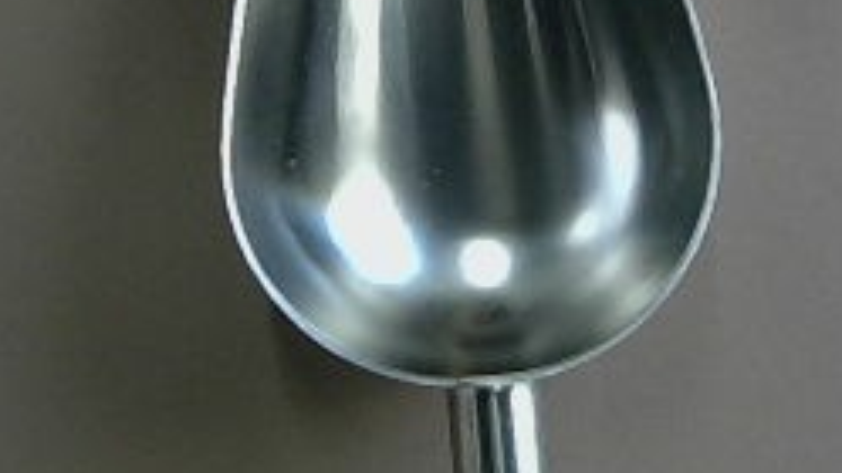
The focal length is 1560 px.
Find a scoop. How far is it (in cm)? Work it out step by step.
Location: (471, 96)
Edge pixels: (268, 290), (667, 290)
Apparent size = 667 - 268 = 399 px
Physical size ≈ 7.7 cm
Distance = focal length * physical size / apparent size = 1560 * 7.7 / 399 = 30.1 cm
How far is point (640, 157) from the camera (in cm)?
30.7
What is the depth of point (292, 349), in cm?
34.2
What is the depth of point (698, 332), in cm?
33.8
